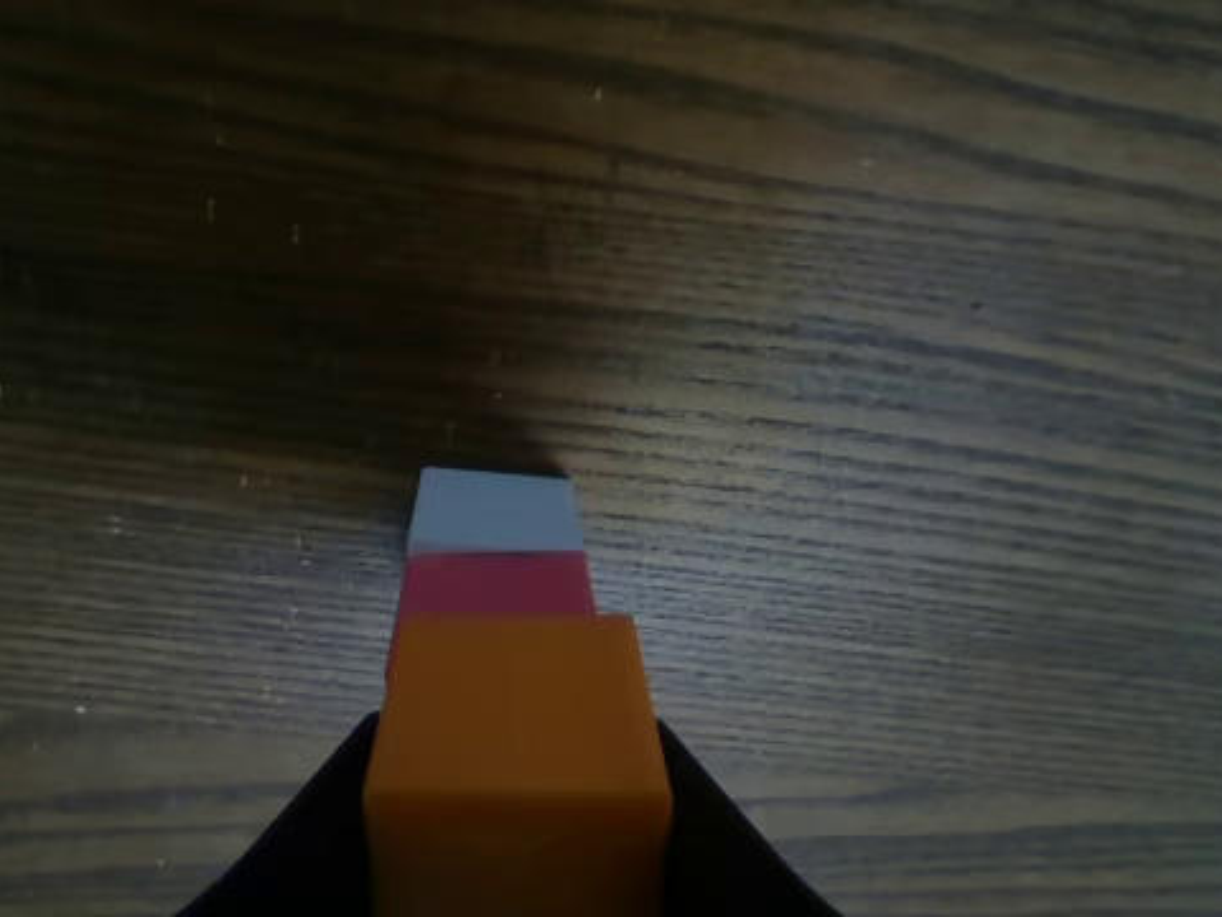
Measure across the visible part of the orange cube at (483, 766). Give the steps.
Actual span ≈ 2.7 cm
Opposite edges: (370, 766), (663, 766)
Span in the image = 663 − 370 = 293 px
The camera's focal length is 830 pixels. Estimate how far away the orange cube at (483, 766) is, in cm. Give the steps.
Distance = focal length × actual span ÷ span in the image = 830 × 2.7 ÷ 293 = 7.6 cm
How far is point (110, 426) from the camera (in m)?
0.14
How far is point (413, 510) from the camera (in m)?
0.13
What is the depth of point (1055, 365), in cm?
13.5
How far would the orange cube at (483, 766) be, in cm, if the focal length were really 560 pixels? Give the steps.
Distance = focal length × actual span ÷ span in the image = 560 × 2.7 ÷ 293 = 5.2 cm
